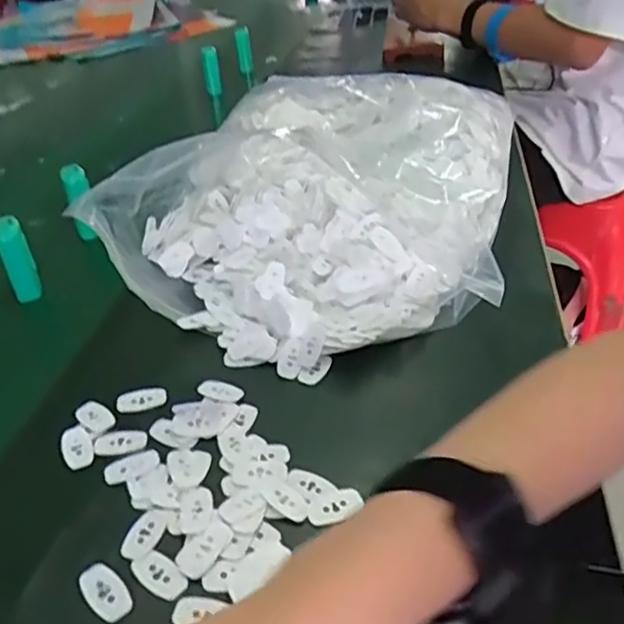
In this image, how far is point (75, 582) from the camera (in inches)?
12.52

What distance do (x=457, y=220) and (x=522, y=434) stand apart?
9.33 inches

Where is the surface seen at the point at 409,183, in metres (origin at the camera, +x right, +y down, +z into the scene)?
(0.082, -0.108, 0.555)

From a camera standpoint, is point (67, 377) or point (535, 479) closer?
point (535, 479)

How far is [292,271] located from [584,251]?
0.789 m

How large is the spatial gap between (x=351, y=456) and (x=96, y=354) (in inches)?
7.25

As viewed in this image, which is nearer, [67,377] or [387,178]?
[67,377]

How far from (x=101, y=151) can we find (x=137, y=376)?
1.053 meters

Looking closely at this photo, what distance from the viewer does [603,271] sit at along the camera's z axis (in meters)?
1.144

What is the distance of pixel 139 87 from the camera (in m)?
1.326

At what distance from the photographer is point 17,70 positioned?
48.60 inches

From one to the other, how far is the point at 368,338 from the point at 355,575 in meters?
0.241

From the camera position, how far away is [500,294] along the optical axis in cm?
43.9

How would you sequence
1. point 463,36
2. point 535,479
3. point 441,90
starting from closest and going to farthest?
1. point 535,479
2. point 441,90
3. point 463,36

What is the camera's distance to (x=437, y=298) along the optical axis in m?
0.486

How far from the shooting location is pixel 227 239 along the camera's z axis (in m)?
0.556

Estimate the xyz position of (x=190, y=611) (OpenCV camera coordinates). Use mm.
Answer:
(-57, 139, 308)

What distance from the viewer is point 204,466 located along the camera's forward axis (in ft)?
1.235

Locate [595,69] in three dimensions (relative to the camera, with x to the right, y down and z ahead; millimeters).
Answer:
(391, -335, 913)

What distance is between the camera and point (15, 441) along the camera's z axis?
39.9cm

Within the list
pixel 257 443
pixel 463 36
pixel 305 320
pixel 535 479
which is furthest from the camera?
pixel 463 36

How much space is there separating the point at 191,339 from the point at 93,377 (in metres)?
0.072

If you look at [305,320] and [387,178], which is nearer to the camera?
[305,320]
